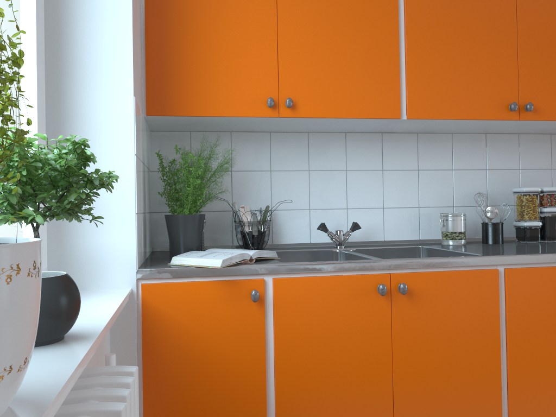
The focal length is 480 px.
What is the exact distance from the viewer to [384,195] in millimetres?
2369

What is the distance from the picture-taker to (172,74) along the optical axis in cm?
186

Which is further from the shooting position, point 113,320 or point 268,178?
point 268,178

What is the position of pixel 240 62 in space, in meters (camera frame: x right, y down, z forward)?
(-0.09, -0.56, 1.90)

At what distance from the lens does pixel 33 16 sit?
1.33 meters

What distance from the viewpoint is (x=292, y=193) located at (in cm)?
230

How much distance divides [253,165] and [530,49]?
1.33 meters

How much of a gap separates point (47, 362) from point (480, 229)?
7.27 feet

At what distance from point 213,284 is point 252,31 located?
1.02 meters

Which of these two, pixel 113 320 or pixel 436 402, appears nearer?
pixel 113 320

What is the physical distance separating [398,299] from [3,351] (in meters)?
1.37

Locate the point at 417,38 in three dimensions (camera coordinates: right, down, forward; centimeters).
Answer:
(65, -69, 202)

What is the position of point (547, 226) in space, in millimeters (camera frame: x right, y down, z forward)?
(1341, 111, 2277)

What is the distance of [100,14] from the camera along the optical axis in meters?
1.52

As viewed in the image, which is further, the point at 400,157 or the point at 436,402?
the point at 400,157

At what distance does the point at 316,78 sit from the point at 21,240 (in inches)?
59.2

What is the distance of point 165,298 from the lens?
1.54 metres

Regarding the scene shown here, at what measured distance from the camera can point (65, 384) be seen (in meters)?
0.69

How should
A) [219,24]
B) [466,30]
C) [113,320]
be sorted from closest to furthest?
[113,320]
[219,24]
[466,30]

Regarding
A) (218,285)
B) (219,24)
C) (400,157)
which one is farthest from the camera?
(400,157)

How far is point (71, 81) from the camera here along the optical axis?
4.93 ft

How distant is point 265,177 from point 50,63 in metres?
1.08

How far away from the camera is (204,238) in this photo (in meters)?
2.23
